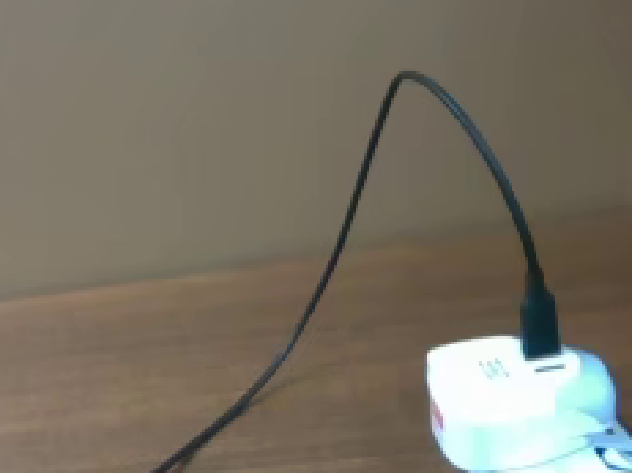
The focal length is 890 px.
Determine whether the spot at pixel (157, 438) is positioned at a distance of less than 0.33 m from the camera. no
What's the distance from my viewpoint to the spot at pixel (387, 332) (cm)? I'd say 52.0 cm.
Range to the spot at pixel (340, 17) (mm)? Roughly 574 mm from the viewpoint.
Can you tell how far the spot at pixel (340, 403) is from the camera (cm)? Depth: 45.6 cm.
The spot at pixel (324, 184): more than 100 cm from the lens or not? no
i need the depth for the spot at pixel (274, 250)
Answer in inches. Its depth is about 24.9 in.
